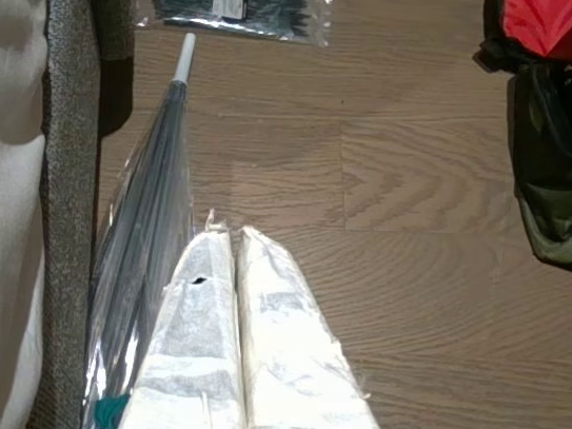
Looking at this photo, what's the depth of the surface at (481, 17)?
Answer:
About 34.8in.
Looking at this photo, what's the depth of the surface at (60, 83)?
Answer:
About 16.6in.
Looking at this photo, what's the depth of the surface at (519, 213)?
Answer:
About 31.2in.
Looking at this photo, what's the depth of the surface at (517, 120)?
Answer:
About 32.5in.
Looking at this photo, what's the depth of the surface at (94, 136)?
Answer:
About 23.5in.
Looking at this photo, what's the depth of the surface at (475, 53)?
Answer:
About 34.0in.
